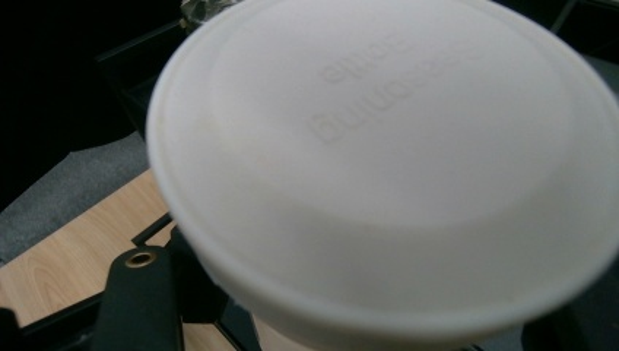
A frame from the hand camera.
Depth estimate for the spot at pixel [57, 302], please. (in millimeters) The depth is 437mm.
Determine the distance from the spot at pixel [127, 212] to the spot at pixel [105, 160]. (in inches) That's roughly 40.3in.
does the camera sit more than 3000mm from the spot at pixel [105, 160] No
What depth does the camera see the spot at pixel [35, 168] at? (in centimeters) Close to 118.3cm.
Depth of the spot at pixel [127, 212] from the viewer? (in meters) About 0.541m.
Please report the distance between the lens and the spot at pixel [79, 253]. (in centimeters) Estimated at 48.3cm.
